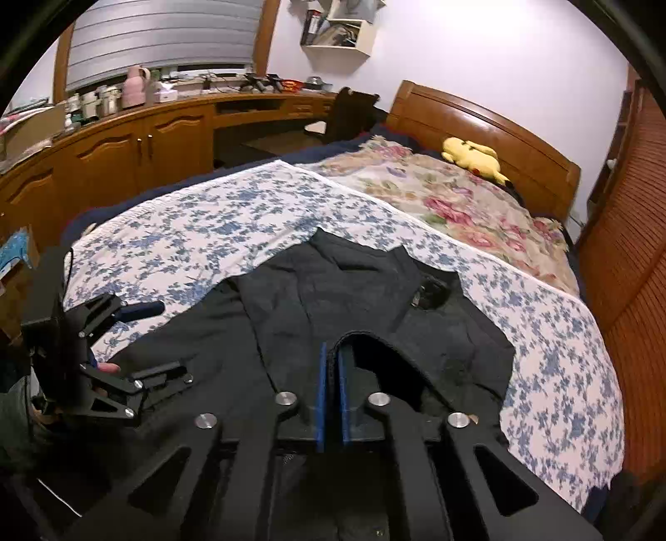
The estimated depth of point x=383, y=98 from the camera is 66 inches.
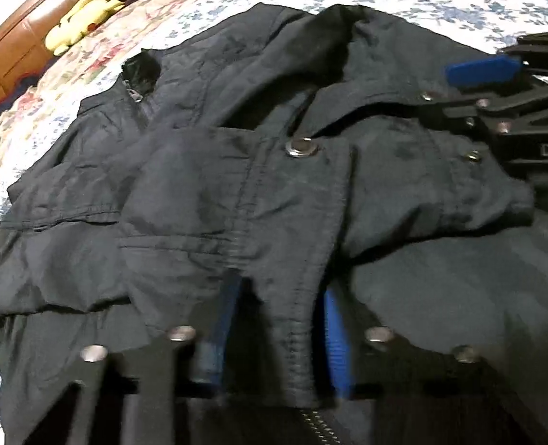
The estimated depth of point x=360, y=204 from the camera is 5 inches.
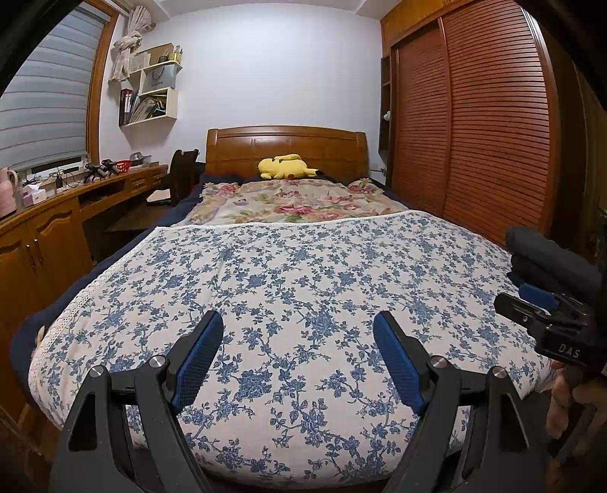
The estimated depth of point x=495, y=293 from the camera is 18 inches.
